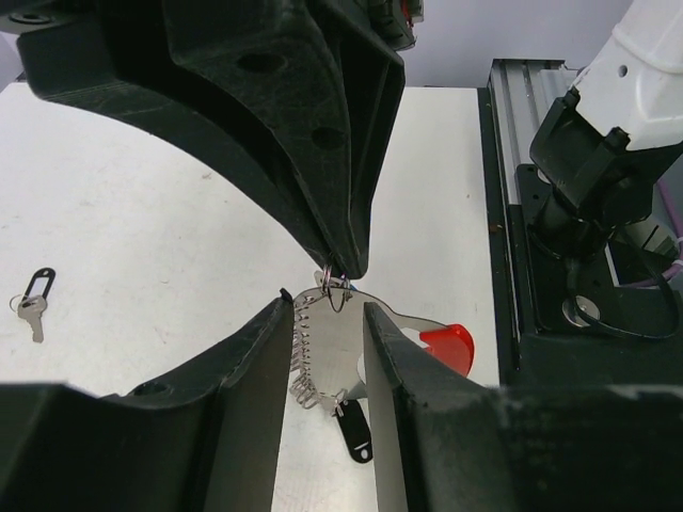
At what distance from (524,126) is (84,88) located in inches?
20.74

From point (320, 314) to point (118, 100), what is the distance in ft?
0.40

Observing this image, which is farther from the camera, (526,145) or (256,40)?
(526,145)

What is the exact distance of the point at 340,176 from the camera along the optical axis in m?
0.11

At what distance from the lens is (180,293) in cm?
40.3

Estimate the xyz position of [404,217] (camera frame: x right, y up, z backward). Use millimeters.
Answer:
(68, 45, -437)

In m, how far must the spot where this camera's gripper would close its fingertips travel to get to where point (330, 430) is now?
0.21

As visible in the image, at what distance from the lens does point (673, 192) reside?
431 millimetres

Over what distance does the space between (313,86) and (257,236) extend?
1.204ft

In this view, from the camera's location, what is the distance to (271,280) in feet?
1.33

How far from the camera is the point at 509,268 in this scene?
398 mm

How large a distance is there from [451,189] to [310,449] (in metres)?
0.30

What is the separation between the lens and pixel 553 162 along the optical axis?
1.027 ft

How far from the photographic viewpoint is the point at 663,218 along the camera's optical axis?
0.41 m

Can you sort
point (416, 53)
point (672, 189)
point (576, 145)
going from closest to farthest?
point (576, 145) < point (672, 189) < point (416, 53)

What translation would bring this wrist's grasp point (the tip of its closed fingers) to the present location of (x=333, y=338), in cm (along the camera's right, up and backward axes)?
(0.2, -2.0, -5.0)

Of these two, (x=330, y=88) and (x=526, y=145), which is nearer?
(x=330, y=88)

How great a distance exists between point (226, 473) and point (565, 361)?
345 mm

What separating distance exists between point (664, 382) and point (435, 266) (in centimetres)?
20.1

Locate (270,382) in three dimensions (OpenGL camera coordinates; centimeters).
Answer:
(-1.6, -2.9, -10.1)

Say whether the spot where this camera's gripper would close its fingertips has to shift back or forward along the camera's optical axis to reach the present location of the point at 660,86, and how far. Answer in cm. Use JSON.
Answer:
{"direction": "forward", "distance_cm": 8.5}

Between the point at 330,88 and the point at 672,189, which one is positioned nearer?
the point at 330,88

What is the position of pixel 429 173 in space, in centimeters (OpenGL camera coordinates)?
(10.1, 9.8, -46.9)

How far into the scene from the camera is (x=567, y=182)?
30.3 centimetres

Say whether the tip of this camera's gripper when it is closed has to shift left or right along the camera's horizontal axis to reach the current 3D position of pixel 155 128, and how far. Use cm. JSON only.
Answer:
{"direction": "left", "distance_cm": 3.7}

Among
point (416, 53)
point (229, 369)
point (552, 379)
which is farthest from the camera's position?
point (416, 53)

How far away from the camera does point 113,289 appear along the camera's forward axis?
41.1 centimetres
